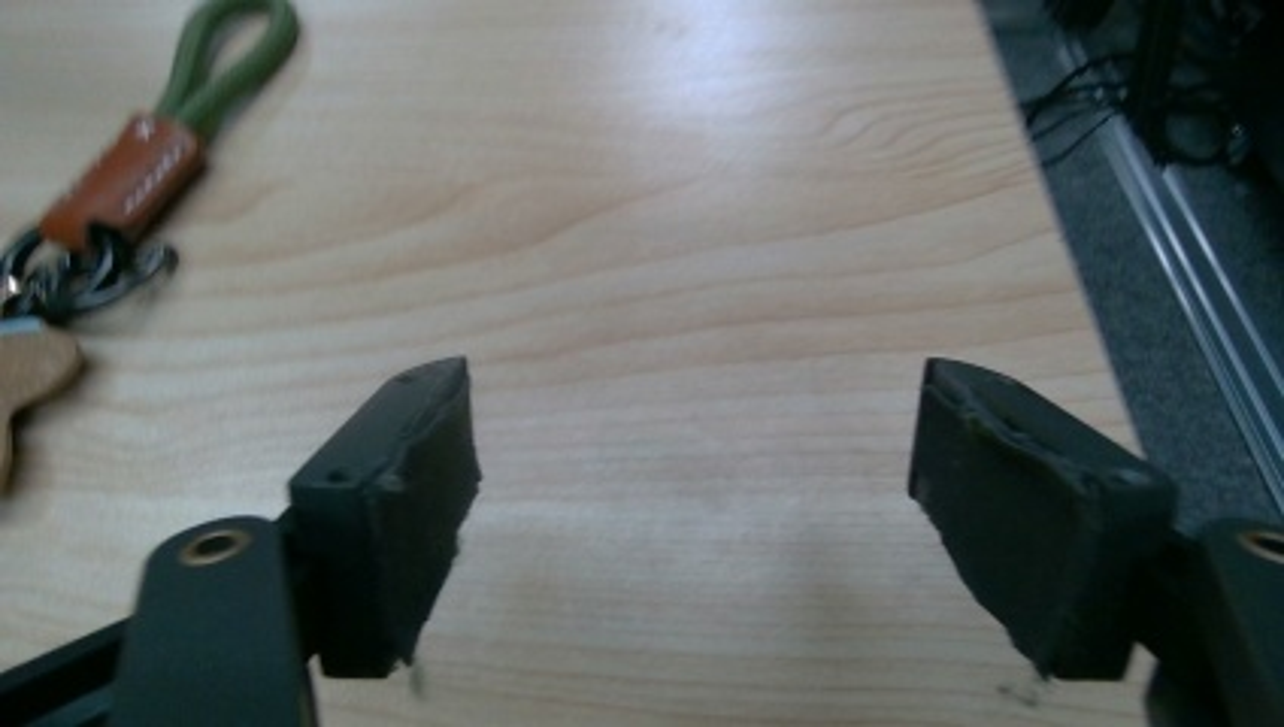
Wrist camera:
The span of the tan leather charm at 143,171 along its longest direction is 40 millimeters.
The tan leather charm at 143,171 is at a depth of 161 millimeters.
